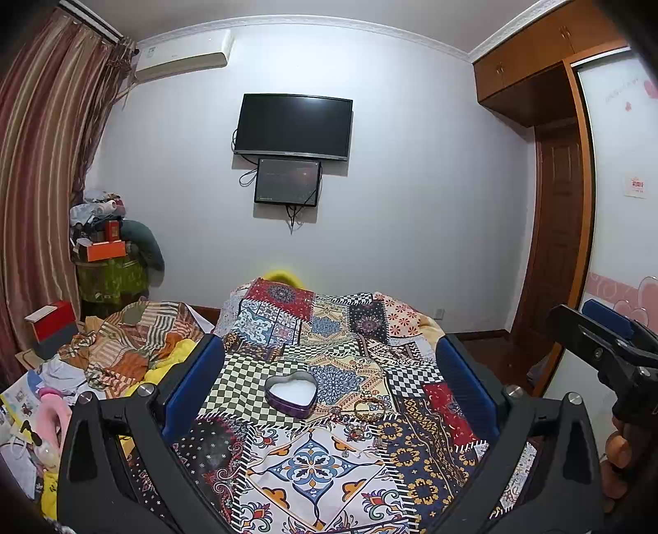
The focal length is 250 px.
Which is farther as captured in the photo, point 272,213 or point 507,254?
point 507,254

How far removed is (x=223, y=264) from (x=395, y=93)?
1715 millimetres

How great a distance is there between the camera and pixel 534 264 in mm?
1655

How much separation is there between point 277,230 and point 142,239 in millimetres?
939

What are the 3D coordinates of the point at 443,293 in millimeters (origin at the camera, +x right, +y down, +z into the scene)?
(886, 227, 1824)

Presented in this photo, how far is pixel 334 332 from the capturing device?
84.3 cm

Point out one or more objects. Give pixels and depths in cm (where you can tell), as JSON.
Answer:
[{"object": "open purple heart-shaped tin", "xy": [291, 395], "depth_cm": 41.3}, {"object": "patterned patchwork bedspread", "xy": [321, 460], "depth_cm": 26.1}, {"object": "thin gold bracelet", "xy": [369, 408]}, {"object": "TV", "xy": [293, 125], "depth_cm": 140.4}]

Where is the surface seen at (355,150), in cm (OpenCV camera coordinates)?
(16.9, -74.7, 153.9)

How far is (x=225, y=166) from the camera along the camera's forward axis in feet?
4.864

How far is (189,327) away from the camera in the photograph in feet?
3.242

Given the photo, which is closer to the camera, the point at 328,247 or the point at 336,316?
the point at 336,316

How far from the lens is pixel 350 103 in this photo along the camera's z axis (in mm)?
1399

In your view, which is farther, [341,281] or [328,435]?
[341,281]

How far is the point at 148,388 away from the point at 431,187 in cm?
185.1

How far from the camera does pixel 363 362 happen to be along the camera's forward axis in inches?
22.02

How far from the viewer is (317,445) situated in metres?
0.292

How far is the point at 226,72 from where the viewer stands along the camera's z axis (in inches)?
52.11

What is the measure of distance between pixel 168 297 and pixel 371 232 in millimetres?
1565
